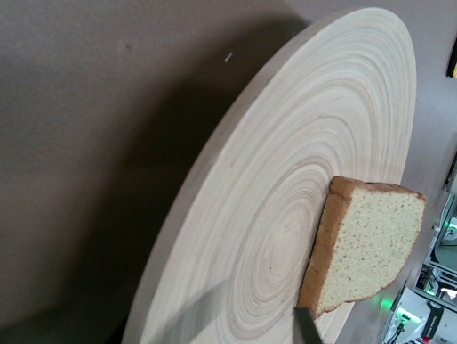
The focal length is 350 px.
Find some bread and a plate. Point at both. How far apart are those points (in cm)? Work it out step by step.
Bread: pixel (371, 246), depth ≈ 29.2 cm
Plate: pixel (251, 231), depth ≈ 18.5 cm
Difference in the image plane ≈ 10.7 cm
Depth difference = 29.2 − 18.5 = 10.7 cm
Straight-line distance = √(difference in the image plane² + depth difference²) = √(10.7² + 10.7²) = 15.1 cm
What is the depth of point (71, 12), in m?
0.09
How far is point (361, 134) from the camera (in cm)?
25.2
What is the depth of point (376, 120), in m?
0.25
